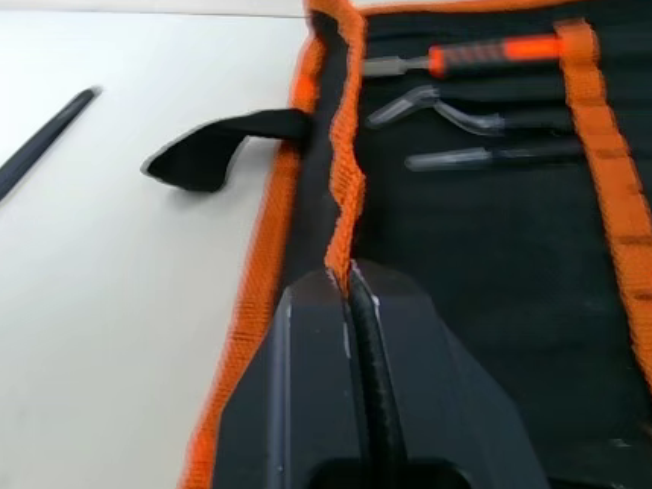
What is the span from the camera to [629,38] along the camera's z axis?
201 mm

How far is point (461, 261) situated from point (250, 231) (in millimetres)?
61

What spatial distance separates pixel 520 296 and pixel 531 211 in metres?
0.029

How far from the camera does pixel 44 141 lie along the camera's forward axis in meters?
0.233

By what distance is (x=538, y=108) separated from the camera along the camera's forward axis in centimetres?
19.0

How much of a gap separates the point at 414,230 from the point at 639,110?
0.258 ft

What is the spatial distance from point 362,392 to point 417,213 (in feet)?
0.357

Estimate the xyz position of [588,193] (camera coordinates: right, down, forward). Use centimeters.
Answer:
(7.0, -1.4, 16.4)

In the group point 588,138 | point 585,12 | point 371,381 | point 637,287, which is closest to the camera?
point 371,381

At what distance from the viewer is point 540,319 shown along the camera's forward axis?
0.140 metres

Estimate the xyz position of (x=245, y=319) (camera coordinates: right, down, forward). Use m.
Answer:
(-0.021, 0.019, 0.151)

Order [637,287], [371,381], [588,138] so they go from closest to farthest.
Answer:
[371,381], [637,287], [588,138]

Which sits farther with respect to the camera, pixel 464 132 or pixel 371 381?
pixel 464 132

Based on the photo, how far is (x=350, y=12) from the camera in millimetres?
212

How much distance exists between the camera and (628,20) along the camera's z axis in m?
0.207

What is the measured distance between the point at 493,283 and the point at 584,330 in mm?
23

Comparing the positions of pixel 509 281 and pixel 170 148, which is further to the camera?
pixel 170 148

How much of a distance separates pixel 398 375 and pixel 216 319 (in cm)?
9.6

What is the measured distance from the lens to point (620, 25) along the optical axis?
207 millimetres

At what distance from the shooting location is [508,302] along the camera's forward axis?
144mm

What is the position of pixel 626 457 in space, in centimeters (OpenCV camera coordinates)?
(5.7, 4.1, 11.7)

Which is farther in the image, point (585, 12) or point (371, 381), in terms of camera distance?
point (585, 12)

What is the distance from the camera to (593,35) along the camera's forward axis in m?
0.205
